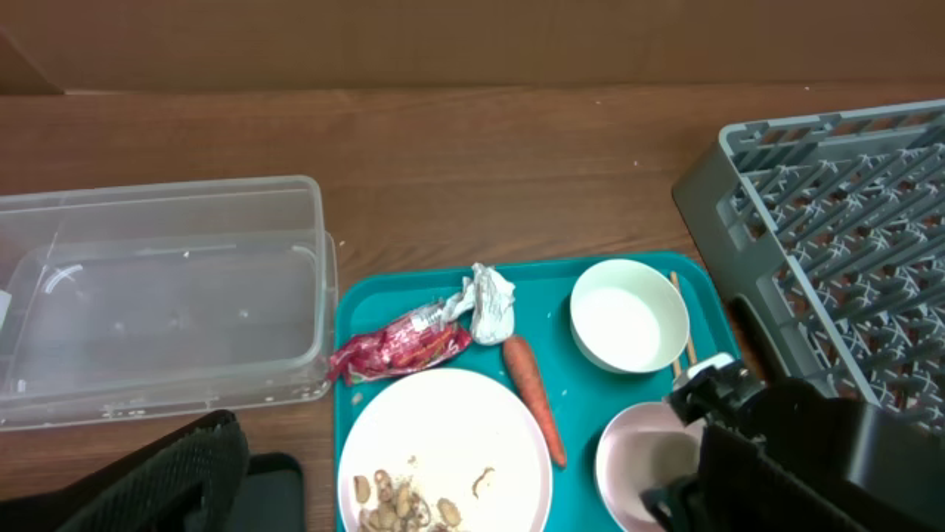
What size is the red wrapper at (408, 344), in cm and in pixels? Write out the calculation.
True size ≈ 12.9 cm
Opposite edges: (332, 378), (456, 323)
Apparent size = √((456 - 332)² + (378 - 323)²) = 136 px
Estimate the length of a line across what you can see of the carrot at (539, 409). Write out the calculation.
True size ≈ 12.8 cm
Opposite edges: (510, 337), (562, 467)
Apparent size = √((562 - 510)² + (467 - 337)²) = 140 px
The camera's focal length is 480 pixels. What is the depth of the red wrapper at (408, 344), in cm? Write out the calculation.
Depth = focal length · true size / apparent size = 480 · 12.9 / 136 = 45.5 cm
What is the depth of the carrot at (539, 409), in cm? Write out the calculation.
Depth = focal length · true size / apparent size = 480 · 12.8 / 140 = 43.9 cm
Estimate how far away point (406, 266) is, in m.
0.533
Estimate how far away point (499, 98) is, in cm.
66.4
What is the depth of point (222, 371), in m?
0.371
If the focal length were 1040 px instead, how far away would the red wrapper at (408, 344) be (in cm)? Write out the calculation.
Depth = focal length · true size / apparent size = 1040 · 12.9 / 136 = 98.6 cm
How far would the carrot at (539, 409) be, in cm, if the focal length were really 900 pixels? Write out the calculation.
Depth = focal length · true size / apparent size = 900 · 12.8 / 140 = 82.3 cm
